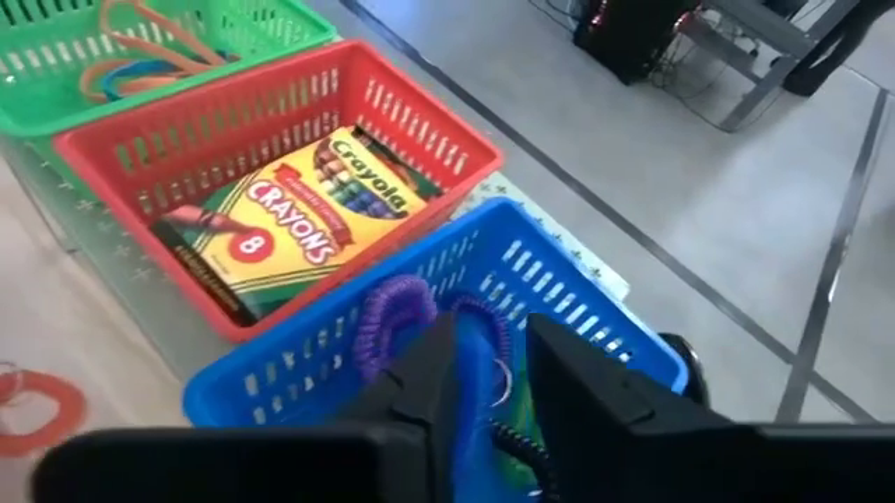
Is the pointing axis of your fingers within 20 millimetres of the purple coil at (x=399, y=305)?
No.

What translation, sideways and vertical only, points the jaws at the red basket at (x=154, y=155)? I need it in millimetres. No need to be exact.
Left 138 millimetres; up 26 millimetres.

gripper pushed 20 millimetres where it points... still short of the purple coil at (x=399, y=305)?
Yes.

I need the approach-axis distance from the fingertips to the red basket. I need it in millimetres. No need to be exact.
93 millimetres.

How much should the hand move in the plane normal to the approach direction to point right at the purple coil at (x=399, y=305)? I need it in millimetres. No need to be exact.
Left 32 millimetres; down 22 millimetres.

